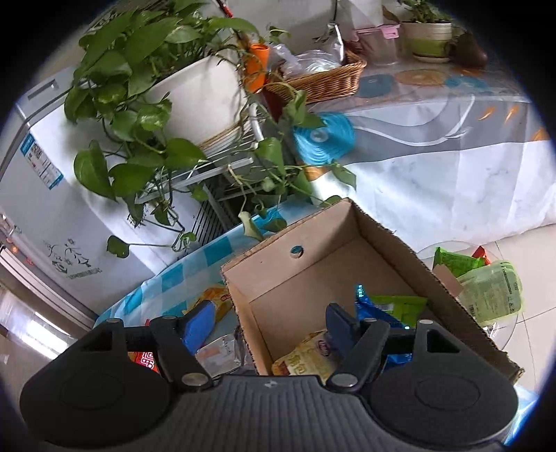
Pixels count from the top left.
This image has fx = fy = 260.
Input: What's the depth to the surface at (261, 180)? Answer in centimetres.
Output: 40.5 centimetres from the camera.
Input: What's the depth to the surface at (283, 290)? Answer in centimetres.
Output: 34.8 centimetres from the camera.
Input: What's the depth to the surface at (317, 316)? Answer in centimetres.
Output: 30.4 centimetres from the camera.
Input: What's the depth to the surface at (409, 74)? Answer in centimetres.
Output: 40.9 centimetres from the camera.
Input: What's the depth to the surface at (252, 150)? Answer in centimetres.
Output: 35.9 centimetres from the camera.
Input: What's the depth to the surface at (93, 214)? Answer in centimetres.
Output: 39.0 centimetres from the camera.
